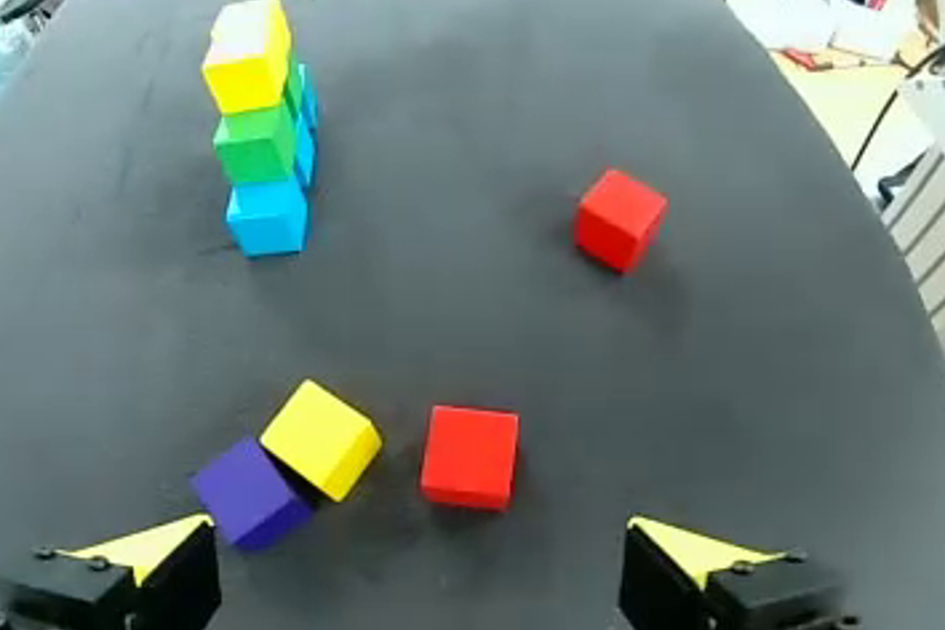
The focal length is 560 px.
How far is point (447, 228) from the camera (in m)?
0.272
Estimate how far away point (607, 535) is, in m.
0.195
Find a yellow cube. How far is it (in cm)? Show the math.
Pixel: (324, 441)
Edges: (297, 474), (346, 404)
Apparent size = sqrt((346 - 297)^2 + (474 - 404)^2) = 85 px
Actual size: about 3.1 cm
Distance from the camera = focal length * actual size / apparent size = 560 * 3.1 / 85 = 20.4 cm
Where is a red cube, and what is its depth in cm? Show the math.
Pixel: (473, 444)
Edges: (464, 504), (475, 409)
Apparent size = sqrt((475 - 464)^2 + (504 - 409)^2) = 96 px
Actual size: about 3.4 cm
Distance from the camera = focal length * actual size / apparent size = 560 * 3.4 / 96 = 19.8 cm
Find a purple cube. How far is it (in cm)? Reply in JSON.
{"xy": [241, 484], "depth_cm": 19.0}
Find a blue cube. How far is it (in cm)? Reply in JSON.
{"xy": [265, 214], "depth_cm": 25.1}
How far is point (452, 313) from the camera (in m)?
0.249
